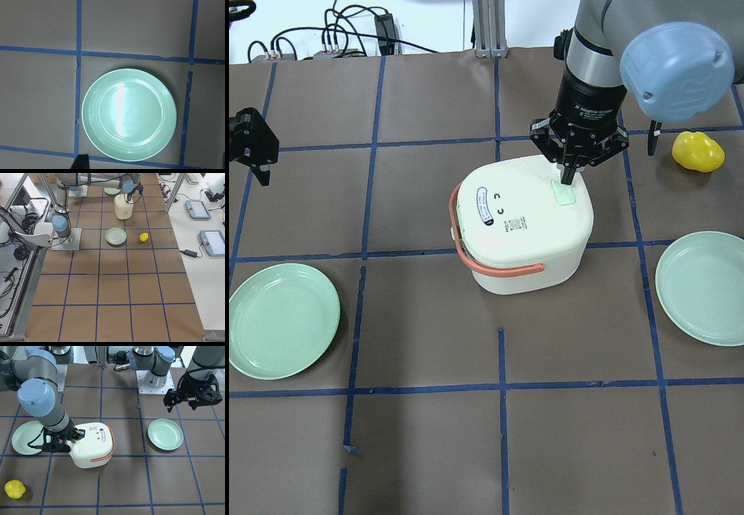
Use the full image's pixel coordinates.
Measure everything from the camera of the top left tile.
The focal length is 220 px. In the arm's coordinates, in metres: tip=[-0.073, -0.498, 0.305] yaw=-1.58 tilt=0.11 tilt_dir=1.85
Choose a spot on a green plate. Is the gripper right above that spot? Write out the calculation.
Green plate: pixel (129, 114)
Where the gripper would land: (158, 87)
Gap right in the image ≈ -0.063 m
Gap up in the image ≈ -0.062 m
Image right, in the arm's axes = (cos(yaw), sin(yaw)) = (cos(-1.58), sin(-1.58)) = (-0.009, -1.000)
Image up, in the arm's axes = (-sin(yaw), cos(yaw)) = (1.000, -0.009)
Move = gap right · image right + gap up · image up = -0.063 · (-0.009, -1.000) + (-0.062) · (1.000, -0.009) = (-0.061, 0.064) m
Target = tip + move = (-0.073, -0.498) + (-0.061, 0.064) = (-0.134, -0.434) m
Length of the move = √((-0.061)² + 0.064²) = 0.088 m
Lined up (within 0.02 m)? 0.088 ≥ 0.02, so no
